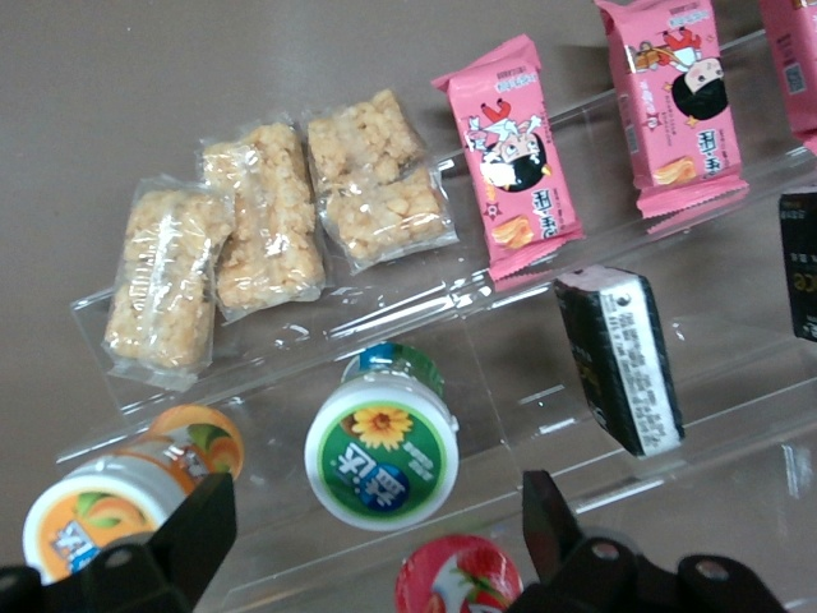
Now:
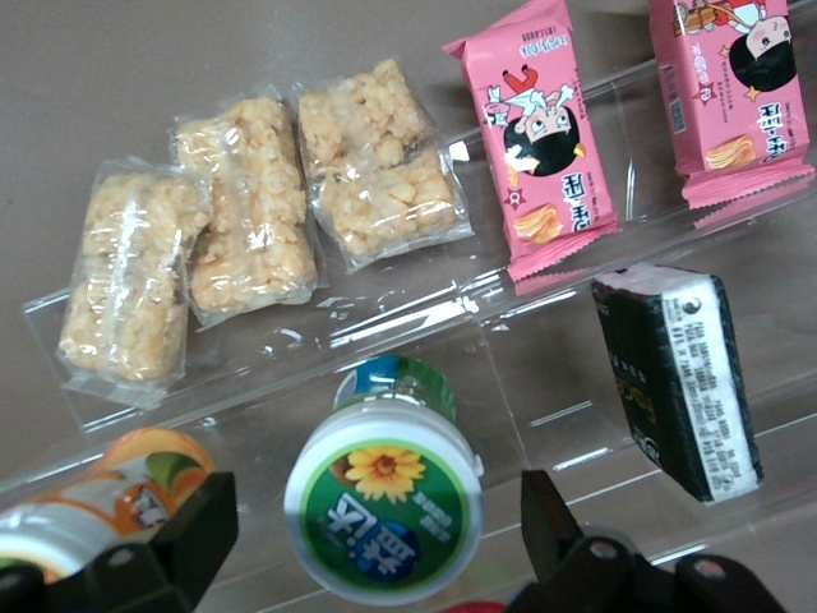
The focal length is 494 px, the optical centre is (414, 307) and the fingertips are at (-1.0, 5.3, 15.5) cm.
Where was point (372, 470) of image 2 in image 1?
[372, 425]
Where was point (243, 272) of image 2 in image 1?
[262, 274]
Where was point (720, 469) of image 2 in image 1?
[649, 429]
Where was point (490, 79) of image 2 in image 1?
[471, 111]
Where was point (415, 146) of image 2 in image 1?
[408, 165]
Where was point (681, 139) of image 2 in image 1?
[636, 159]
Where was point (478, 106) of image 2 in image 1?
[461, 133]
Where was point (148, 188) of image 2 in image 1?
[181, 203]
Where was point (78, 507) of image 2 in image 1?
[144, 459]
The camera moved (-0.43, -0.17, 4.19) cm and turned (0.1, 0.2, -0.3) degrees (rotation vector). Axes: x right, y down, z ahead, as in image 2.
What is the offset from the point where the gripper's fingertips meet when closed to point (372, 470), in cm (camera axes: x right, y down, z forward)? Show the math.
In image 1: (372, 425)
Lens distortion: small
Without the rotation = (372, 425) rotated by (-0.1, -0.2, 0.3) degrees = (370, 426)
Disparity in y = 426 - 470 = -44 px
Pixels from centre = 426 - 307 = 119 px
Depth = (focal length · move down - pixels from centre · move ahead) / disparity = (494 · (-0.17) - 119 · 4.19) / (-44) = (-83.98 - 498.61) / (-44) = -582.59 / (-44) = 13.2 cm
Right of the camera = (x - centre x) · depth / focal length = (372 - 414) · 13.2 / 494 = -1.1 cm
Down from the camera = (y - centre y) · depth / focal length = (470 - 307) · 13.2 / 494 = 4.4 cm
From the fingertips = (right, down, depth) - fingertips = (-1.1, 4.4, 13.2) - (-1.0, 5.3, 15.5) = (-0.1, -0.9, -2.3) cm
Between the fingers? maybe
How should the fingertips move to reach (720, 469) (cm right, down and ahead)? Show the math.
In image 1: (649, 429)
Lens distortion: small
Without the rotation = (649, 429) rotated by (-0.1, -0.2, 0.3) degrees = (646, 431)
Disparity in x = 646 - 720 = -74 px
Pixels from centre = 646 - 414 = 232 px
Depth = (focal length · move right - pixels from centre · move ahead) / disparity = (494 · (-0.43) - 232 · 4.19) / (-74) = (-212.42 - 972.08) / (-74) = -1184.5 / (-74) = 16.0 cm
Right of the camera ≈ 10.1 cm
Down from the camera ≈ 5.3 cm
From the fingertips = (right, down, depth) - fingertips = (10.1, 5.3, 16.0) - (-1.0, 5.3, 15.5) = (11.1, 0.0, 0.5) cm
Between the fingers? no
